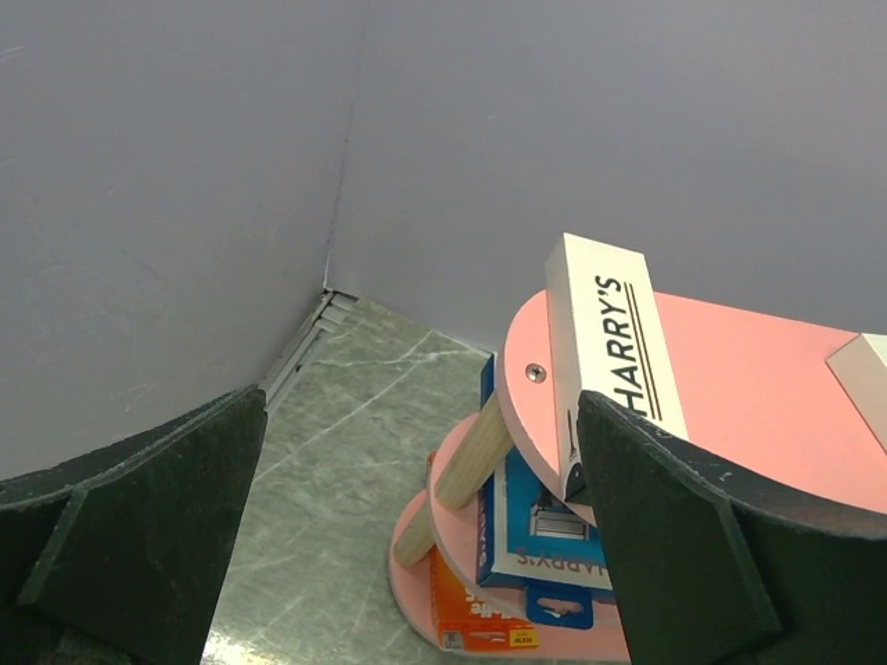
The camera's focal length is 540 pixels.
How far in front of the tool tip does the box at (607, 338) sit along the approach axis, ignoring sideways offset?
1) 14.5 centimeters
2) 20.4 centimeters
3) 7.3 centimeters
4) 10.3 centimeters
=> 4
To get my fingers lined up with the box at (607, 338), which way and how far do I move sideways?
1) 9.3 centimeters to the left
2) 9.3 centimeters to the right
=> 2
